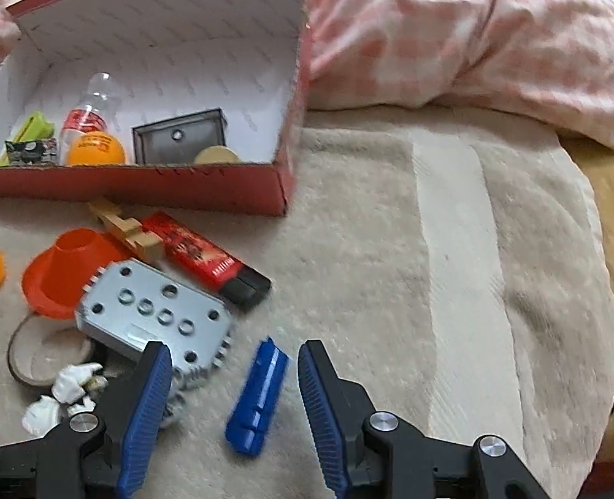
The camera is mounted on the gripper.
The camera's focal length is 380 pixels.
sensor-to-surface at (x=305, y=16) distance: 208 mm.
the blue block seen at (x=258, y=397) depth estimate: 133 mm.
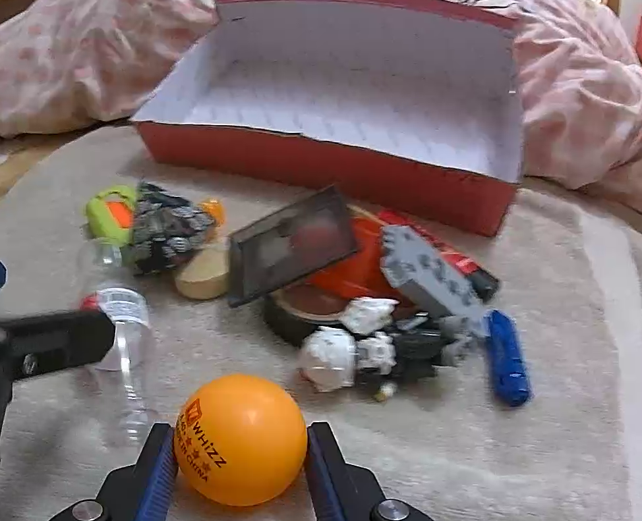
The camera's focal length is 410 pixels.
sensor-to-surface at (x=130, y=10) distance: 351 mm.
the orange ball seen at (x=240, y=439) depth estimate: 91 mm.
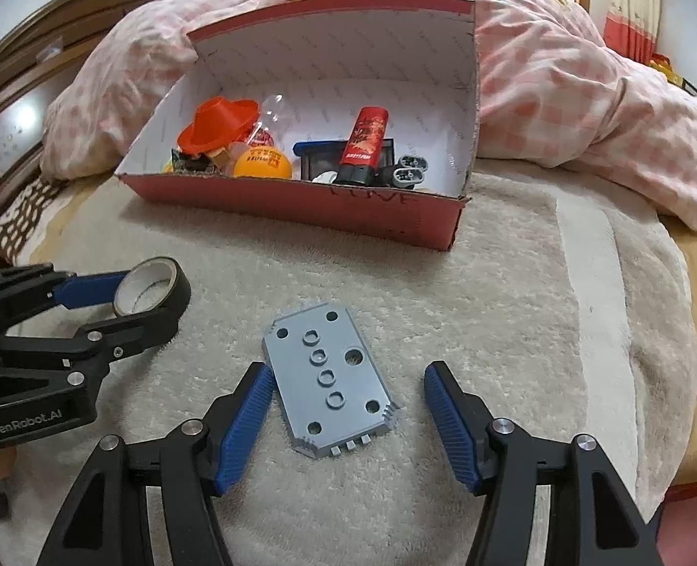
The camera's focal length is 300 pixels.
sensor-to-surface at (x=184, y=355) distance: 132 mm.
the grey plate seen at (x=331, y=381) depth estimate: 113 mm.
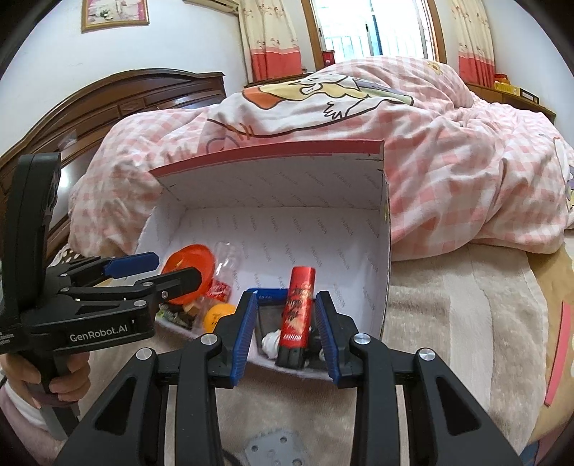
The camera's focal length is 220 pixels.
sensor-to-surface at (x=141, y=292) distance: 105 mm.
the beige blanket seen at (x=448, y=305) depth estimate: 166 mm.
